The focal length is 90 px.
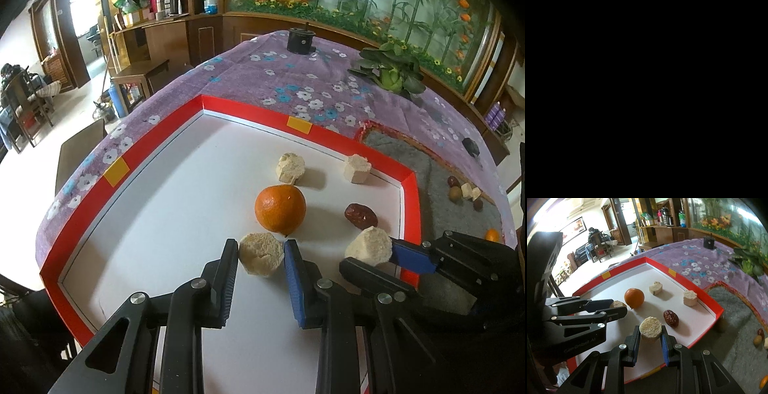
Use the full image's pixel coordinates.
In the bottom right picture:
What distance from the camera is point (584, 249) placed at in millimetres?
2852

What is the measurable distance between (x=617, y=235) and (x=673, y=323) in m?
4.247

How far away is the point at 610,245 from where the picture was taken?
2.657 meters

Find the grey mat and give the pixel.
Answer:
(737,318)

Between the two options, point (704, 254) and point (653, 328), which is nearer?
point (653, 328)

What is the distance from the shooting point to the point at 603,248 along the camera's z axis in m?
2.387

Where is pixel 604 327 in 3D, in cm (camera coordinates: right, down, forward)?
(-4.1, 2.1, 7.8)

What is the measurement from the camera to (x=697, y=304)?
152 mm

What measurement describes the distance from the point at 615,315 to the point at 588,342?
2.44 inches

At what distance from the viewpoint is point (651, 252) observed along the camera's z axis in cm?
33.1

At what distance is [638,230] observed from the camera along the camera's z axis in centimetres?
160.7

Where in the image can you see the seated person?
[593,232]

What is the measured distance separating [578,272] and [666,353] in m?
3.831

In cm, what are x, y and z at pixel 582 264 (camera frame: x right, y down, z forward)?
(-286.3, -176.5, 301.8)

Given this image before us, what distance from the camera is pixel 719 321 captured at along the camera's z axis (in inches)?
4.45

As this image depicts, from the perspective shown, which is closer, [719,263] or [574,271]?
[719,263]

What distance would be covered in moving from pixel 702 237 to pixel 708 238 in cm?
95.0

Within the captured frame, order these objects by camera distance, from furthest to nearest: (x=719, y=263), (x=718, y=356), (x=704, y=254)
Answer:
(x=704, y=254)
(x=719, y=263)
(x=718, y=356)

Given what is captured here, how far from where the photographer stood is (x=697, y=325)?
0.425ft
